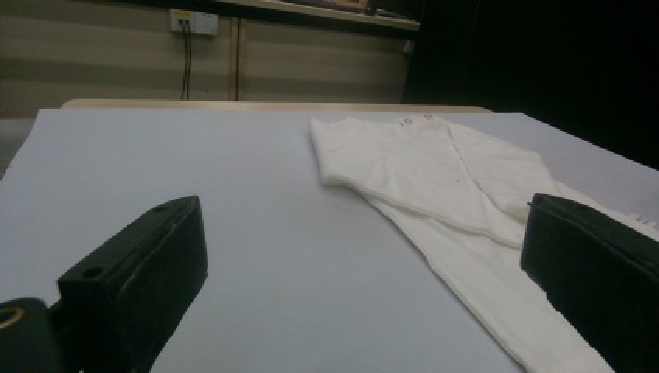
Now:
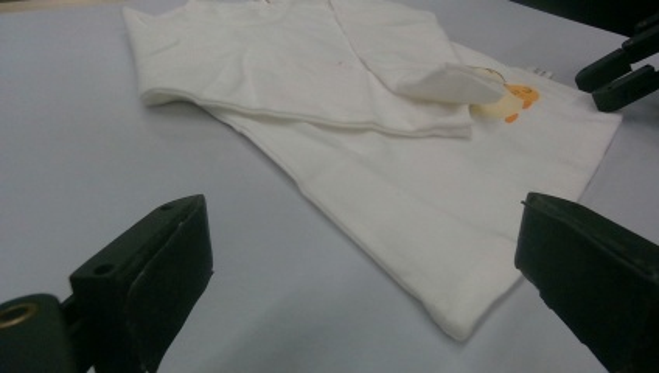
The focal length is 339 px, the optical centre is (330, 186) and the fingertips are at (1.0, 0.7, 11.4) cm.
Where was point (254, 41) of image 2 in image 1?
[393, 153]
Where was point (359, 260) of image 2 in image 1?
[471, 324]
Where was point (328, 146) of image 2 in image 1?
[451, 240]
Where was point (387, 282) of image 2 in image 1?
[496, 346]
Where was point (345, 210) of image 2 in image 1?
[464, 287]
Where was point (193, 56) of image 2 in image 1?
[355, 157]
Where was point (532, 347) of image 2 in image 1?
out of view
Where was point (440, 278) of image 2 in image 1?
[541, 356]
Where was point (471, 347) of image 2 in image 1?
out of view
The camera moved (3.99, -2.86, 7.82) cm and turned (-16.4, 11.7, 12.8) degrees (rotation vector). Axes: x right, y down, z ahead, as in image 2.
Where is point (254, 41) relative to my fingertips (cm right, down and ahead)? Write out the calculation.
Same point in image 1: (393, 153)
Lens distortion: small
Corrected for the turn = (393, 153) rotated by (16.4, -11.7, -12.8) degrees = (305, 45)
Parallax in x = 305 - 254 = 51 px
Pixels from centre = 305 - 330 = -25 px
Depth = (focal length * move right - pixels from centre * move ahead) / parallax = (339 * 3.99 - (-25) * 7.82) / 51 = (1352.61 - (-195.5)) / 51 = 1548.11 / 51 = 30.4 cm
Right of the camera ~ -6.9 cm
Down from the camera ~ -13.2 cm
Offset = (right, down, depth) - fingertips = (-6.9, -13.2, 30.4) - (1.0, 0.7, 11.4) = (-7.9, -13.9, 19.0) cm
Between the fingers? no
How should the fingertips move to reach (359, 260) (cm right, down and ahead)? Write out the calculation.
Same point in image 1: (471, 324)
Lens distortion: small
Corrected for the turn = (471, 324) rotated by (16.4, -11.7, -12.8) degrees = (403, 193)
Parallax in y = 193 - 260 = -67 px
Pixels from centre = 193 - 186 = 7 px
Depth = (focal length * move down - pixels from centre * move ahead) / parallax = (339 * (-2.86) - 7 * 7.82) / (-67) = (-969.54 - 54.74) / (-67) = -1024.28 / (-67) = 15.3 cm
Right of the camera = (x - centre x) * depth / focal length = (359 - 330) * 15.3 / 339 = 1.3 cm
Down from the camera = (y - centre y) * depth / focal length = (260 - 186) * 15.3 / 339 = 3.3 cm
Offset = (right, down, depth) - fingertips = (1.3, 3.3, 15.3) - (1.0, 0.7, 11.4) = (0.3, 2.6, 3.9) cm
Between the fingers? no
